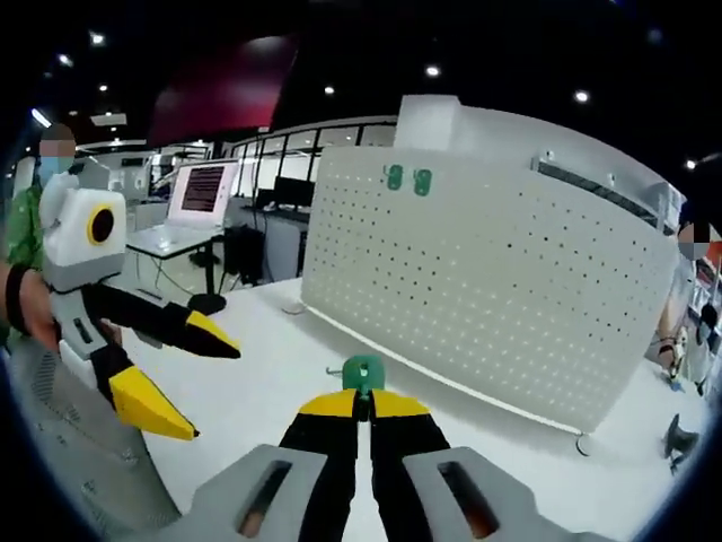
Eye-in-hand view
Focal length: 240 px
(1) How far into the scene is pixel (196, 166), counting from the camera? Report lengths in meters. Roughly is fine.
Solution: Around 0.63 m.
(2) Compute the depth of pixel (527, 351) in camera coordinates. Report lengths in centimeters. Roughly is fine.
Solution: Maybe 29 cm.
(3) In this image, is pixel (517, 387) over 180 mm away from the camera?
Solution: yes
